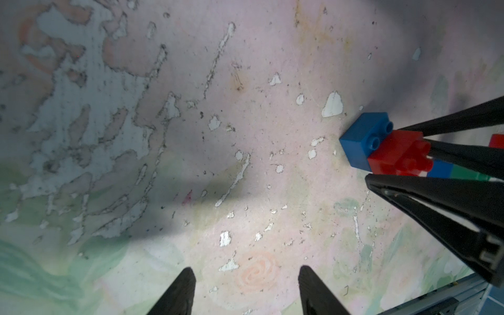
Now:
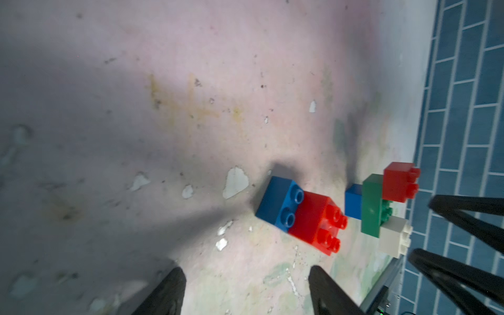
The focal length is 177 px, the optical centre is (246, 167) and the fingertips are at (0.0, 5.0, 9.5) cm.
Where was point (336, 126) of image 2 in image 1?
[438, 82]
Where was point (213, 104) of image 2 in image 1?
[331, 32]
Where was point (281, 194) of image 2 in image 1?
[369, 126]
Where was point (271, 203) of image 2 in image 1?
[356, 134]
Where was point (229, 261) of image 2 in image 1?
[313, 171]
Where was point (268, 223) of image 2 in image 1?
[349, 155]
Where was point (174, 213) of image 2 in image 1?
[289, 113]
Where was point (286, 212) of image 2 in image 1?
[372, 137]
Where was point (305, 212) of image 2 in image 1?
[391, 145]
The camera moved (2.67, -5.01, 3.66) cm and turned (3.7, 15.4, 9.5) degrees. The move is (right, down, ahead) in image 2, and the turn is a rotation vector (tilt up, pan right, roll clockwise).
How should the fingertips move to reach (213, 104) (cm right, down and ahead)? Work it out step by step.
Same point in image 1: (331, 32)
Lens distortion: small, but non-square pixels can throw off triangulation
Estimated depth ≈ 9.4 cm
Right of the camera ≈ -1.8 cm
Down from the camera ≈ -3.2 cm
From the fingertips = (right, down, depth) - fingertips = (-1.8, -3.2, 9.4) - (0.0, 5.0, 9.5) = (-1.8, -8.2, -0.1) cm
Would closing now pinch that exact spot? no
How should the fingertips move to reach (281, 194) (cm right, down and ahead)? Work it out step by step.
Same point in image 1: (369, 126)
Lens distortion: small
Corrected for the turn = (369, 126) rotated by (-3.7, -15.4, -9.5) degrees = (301, 129)
Disparity in y = 129 - 194 = -65 px
Pixels from centre = 129 - 167 = -38 px
Depth = (focal length × move down - pixels from centre × move ahead) / disparity = (177 × (-5.01) - (-38) × 3.66) / (-65) = (-886.77 - (-139.08)) / (-65) = -747.69 / (-65) = 11.5 cm
Right of the camera ≈ 2.3 cm
Down from the camera ≈ 1.6 cm
From the fingertips = (right, down, depth) - fingertips = (2.3, 1.6, 11.5) - (0.0, 5.0, 9.5) = (2.3, -3.4, 2.0) cm
Would closing now pinch that exact spot? no
